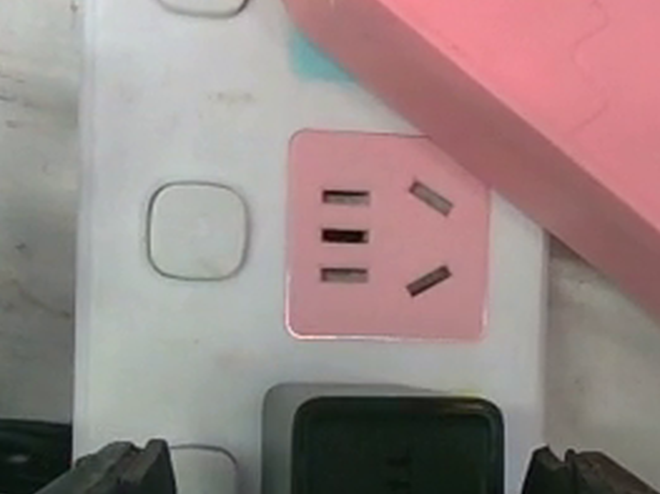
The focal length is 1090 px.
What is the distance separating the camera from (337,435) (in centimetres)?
13.6

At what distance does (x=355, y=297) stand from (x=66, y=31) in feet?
0.322

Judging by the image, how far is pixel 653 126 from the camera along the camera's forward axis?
0.155 meters

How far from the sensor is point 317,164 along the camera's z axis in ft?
0.572

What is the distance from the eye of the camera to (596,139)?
15.3 cm

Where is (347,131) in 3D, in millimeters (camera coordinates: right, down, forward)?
(3, -18, 175)

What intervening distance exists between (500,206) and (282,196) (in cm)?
3.6

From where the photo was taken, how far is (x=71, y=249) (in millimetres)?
230

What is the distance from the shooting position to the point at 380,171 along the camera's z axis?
176mm

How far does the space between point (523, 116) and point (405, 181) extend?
0.097 ft

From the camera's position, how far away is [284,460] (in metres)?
0.143

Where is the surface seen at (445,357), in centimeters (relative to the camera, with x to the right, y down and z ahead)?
(1.9, 1.8, 17.6)

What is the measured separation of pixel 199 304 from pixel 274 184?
22 millimetres

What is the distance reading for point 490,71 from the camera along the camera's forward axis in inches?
5.93

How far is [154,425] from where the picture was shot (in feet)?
0.558

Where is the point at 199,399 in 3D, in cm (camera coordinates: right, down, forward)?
(-2.0, 2.4, 17.1)

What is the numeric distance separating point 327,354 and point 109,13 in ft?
0.206
